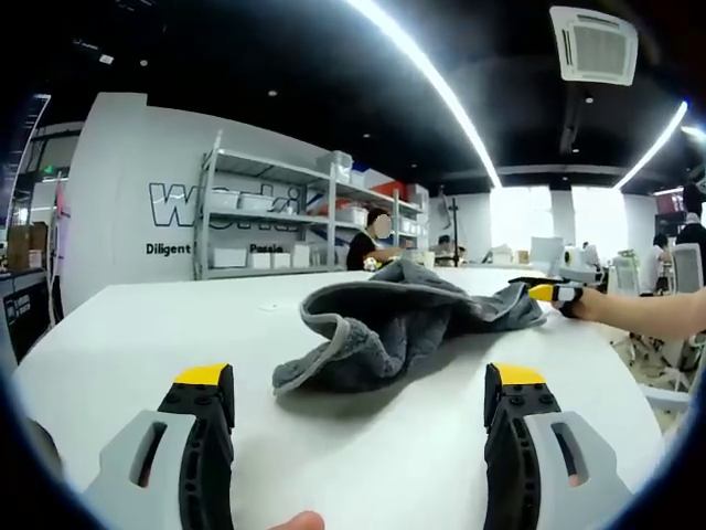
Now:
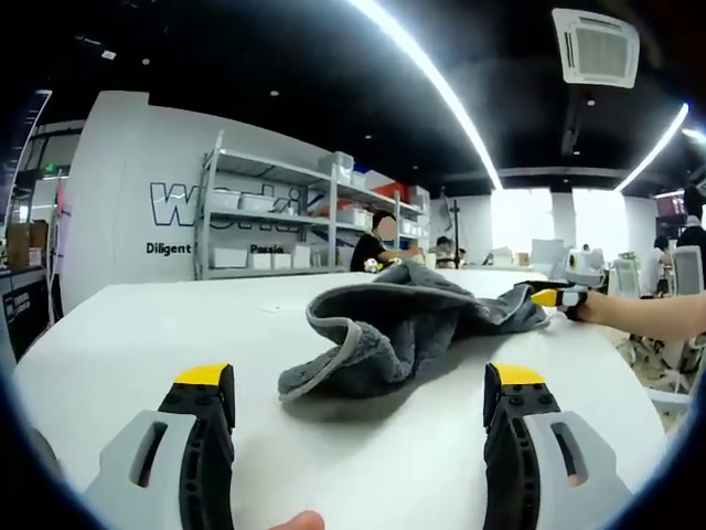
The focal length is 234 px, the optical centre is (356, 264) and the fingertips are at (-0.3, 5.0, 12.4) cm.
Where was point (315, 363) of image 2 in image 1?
[306, 358]
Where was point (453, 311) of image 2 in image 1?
[445, 309]
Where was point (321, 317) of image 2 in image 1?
[314, 313]
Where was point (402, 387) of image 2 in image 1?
[393, 382]
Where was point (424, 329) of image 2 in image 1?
[415, 326]
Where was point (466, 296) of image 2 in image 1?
[458, 294]
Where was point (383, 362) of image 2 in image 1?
[371, 357]
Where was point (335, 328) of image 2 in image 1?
[328, 324]
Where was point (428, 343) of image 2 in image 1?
[419, 340]
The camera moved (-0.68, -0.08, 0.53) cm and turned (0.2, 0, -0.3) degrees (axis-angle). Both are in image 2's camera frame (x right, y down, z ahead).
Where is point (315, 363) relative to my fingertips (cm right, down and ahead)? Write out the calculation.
In image 1: (306, 358)
Lens distortion: small
Without the rotation = (306, 358) rotated by (-0.2, 0, 0.3) degrees = (305, 359)
Shift in x = 305 − 315 = -10 px
Pixels from centre = 305 − 356 = -51 px
Depth = (focal length × move right − pixels from centre × move ahead) / shift = (234 × (-0.68) − (-51) × 0.53) / (-10) = (-159.12 − (-27.03)) / (-10) = -132.09 / (-10) = 13.2 cm
Right of the camera ≈ -2.5 cm
Down from the camera ≈ 6.0 cm
Offset = (right, down, depth) − fingertips = (-2.5, 6.0, 13.2) − (-0.3, 5.0, 12.4) = (-2.2, 1.0, 0.8) cm
Would the fingertips close on that exact spot? maybe
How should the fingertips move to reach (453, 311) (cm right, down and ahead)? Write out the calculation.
In image 1: (445, 309)
Lens distortion: small
Without the rotation = (445, 309) rotated by (-0.2, 0, 0.3) degrees = (445, 310)
Shift in x = 445 − 453 = -8 px, too small to triangulate
Depth by eye ≈ 22.6 cm
Right of the camera ≈ 10.1 cm
Down from the camera ≈ 4.9 cm
Offset = (right, down, depth) − fingertips = (10.1, 4.9, 22.6) − (-0.3, 5.0, 12.4) = (10.4, -0.1, 10.2) cm
Would the fingertips close on that exact spot? no
